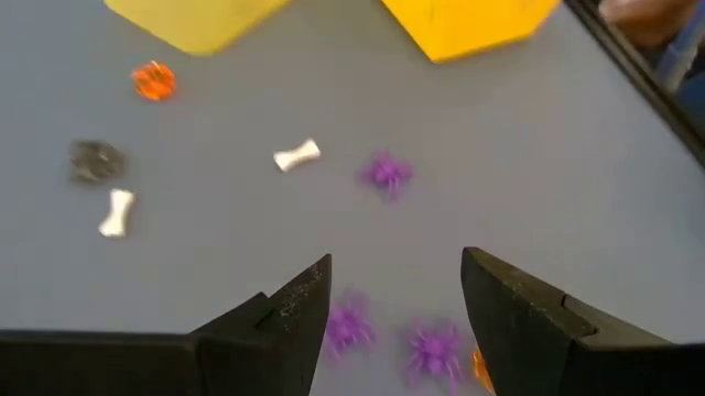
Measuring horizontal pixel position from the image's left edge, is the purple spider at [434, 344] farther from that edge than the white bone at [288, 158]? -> Yes.
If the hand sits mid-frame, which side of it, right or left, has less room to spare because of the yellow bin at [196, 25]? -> Left.
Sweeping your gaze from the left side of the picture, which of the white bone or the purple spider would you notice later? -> The purple spider.
